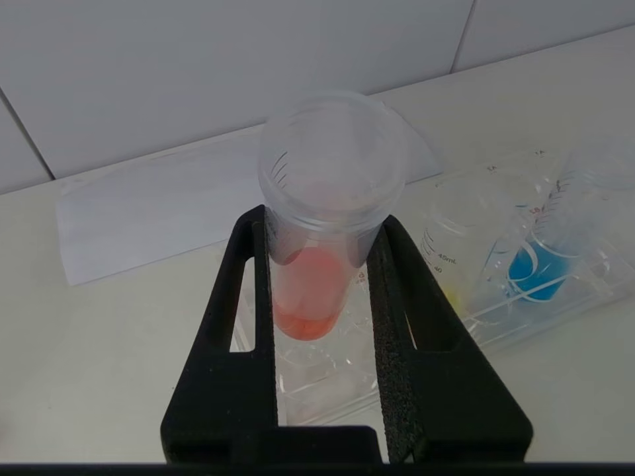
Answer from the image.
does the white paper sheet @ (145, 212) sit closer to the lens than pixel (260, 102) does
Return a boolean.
true

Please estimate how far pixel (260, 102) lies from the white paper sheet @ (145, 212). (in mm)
about 144 millimeters

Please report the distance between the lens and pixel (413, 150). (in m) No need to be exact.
about 0.37 meters

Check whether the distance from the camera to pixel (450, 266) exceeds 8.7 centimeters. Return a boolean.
true

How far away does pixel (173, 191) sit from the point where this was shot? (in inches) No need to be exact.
about 13 inches

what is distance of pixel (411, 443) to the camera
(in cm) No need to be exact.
about 7 centimeters

